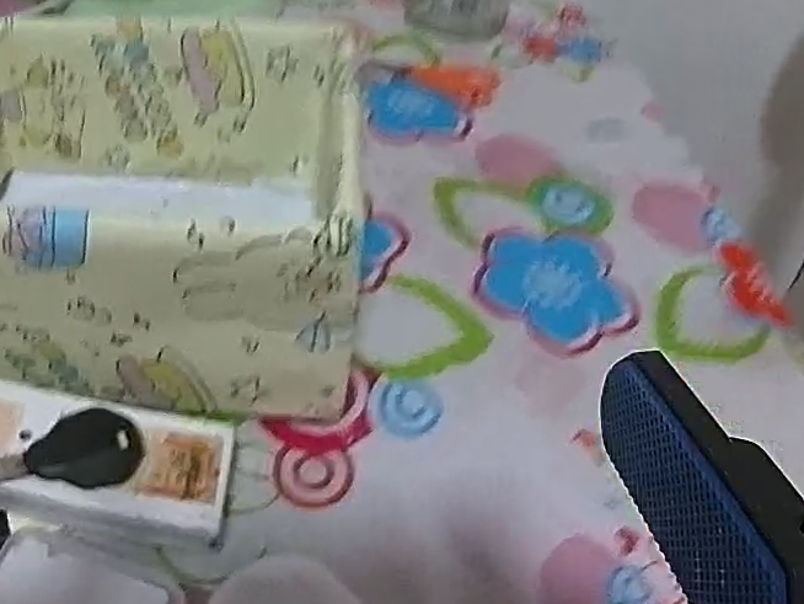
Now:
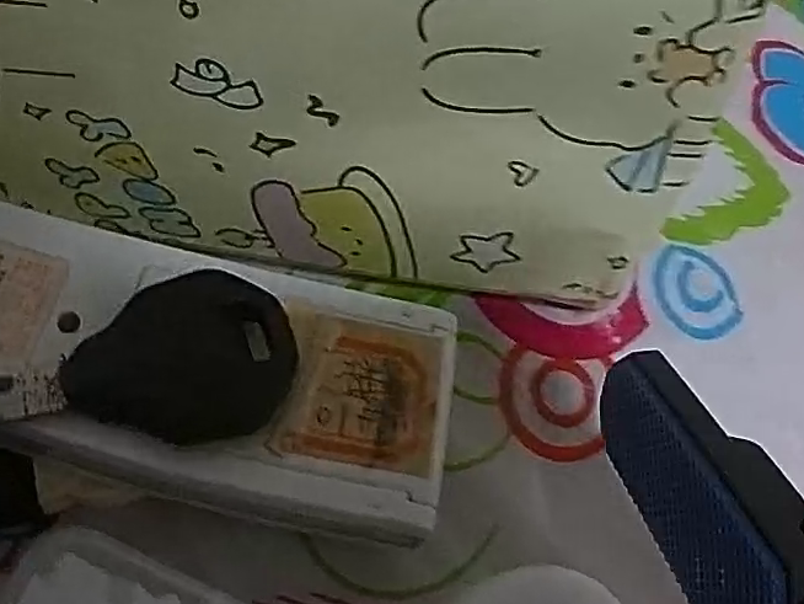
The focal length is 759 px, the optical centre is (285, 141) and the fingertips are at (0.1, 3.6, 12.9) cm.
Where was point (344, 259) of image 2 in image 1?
[173, 400]
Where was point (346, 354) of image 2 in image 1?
[170, 447]
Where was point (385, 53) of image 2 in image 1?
[164, 293]
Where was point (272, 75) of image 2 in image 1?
[114, 306]
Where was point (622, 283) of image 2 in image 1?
[341, 404]
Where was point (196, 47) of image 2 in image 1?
[76, 294]
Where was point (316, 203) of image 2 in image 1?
[150, 369]
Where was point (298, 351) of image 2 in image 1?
[144, 445]
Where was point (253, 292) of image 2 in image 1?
[120, 417]
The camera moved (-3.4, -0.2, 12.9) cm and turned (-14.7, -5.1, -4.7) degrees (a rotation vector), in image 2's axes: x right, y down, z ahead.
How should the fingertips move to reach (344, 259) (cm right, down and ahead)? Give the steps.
Match in image 1: (173, 400)
Lens distortion: too large to triangulate
Estimated depth ≈ 16.0 cm
Right of the camera = (x − centre x) × depth ÷ focal length = (344 − 285) × 16.0 ÷ 759 = 1.2 cm
Down from the camera = (y − centre y) × depth ÷ focal length = (259 − 141) × 16.0 ÷ 759 = 2.5 cm
Offset = (right, down, depth) − fingertips = (1.2, 2.5, 16.0) − (0.1, 3.6, 12.9) = (1.1, -1.1, 3.1) cm
Would closing now pinch that exact spot? no
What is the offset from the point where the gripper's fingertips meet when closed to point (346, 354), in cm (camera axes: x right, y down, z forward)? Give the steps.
Match in image 1: (170, 447)
Lens distortion: too large to triangulate
Estimated depth ≈ 13.3 cm
Right of the camera ≈ 1.1 cm
Down from the camera ≈ 3.9 cm
Offset = (right, down, depth) − fingertips = (1.1, 3.9, 13.3) − (0.1, 3.6, 12.9) = (1.0, 0.3, 0.4) cm
Would closing now pinch that exact spot? yes
